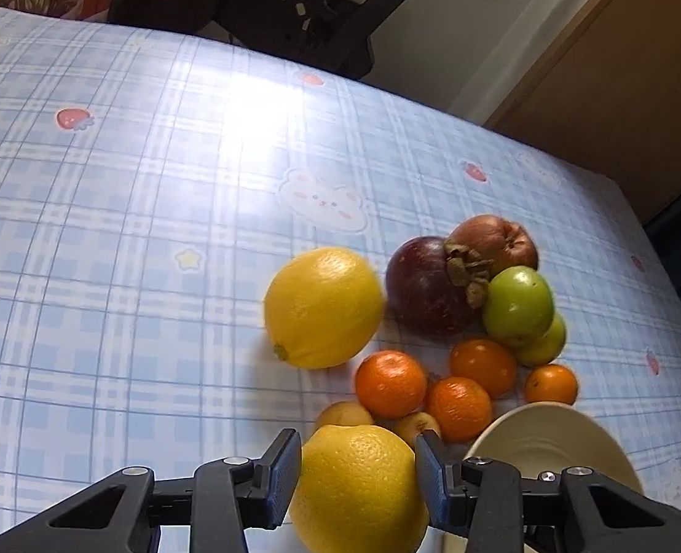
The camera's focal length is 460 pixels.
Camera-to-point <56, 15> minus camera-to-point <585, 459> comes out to 426 millimeters.
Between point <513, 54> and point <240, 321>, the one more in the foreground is point <240, 321>.
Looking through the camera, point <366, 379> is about 211 millimeters away.
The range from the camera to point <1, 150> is 202 millimeters.
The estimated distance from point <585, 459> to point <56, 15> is 1052 millimeters.
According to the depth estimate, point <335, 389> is 208 millimeters from the camera.
